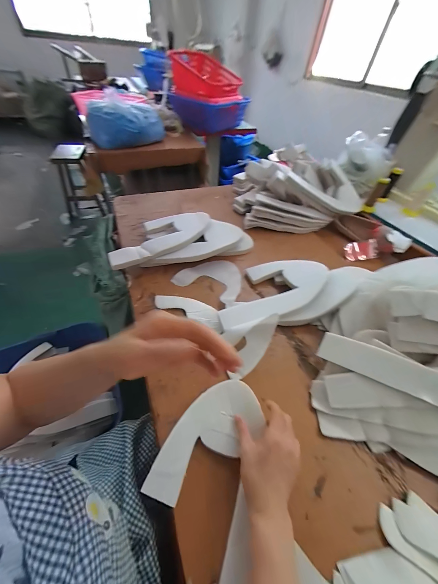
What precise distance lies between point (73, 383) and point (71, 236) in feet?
5.744

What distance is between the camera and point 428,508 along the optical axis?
1.106 feet

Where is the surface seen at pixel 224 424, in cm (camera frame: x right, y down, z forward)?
(1.0, 23.1, 38.2)

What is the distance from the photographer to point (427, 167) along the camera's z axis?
2.819 feet

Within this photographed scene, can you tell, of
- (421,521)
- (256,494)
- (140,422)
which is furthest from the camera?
(140,422)

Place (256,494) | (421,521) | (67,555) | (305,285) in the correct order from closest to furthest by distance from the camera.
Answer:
(67,555), (256,494), (421,521), (305,285)

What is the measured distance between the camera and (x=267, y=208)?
2.579 ft

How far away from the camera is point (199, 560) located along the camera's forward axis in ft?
0.933

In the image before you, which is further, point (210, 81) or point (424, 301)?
point (210, 81)

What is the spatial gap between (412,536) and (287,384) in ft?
0.822

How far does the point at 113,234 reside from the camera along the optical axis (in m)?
0.760

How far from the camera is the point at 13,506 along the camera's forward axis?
18.3 cm

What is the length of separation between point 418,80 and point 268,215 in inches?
28.49

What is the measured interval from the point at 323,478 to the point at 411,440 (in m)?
0.161

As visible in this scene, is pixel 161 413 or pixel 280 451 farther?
pixel 161 413

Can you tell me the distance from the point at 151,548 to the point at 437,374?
515mm

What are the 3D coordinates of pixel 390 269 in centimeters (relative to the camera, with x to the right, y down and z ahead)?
(48.4, -6.4, 62.0)

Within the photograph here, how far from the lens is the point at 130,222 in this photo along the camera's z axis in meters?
0.802

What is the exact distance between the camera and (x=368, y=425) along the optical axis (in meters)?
0.387

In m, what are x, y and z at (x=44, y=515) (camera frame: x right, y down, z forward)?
(-0.153, 0.196, 0.192)

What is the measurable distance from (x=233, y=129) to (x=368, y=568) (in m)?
2.035

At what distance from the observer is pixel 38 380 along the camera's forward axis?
0.303 meters

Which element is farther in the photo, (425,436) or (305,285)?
(305,285)
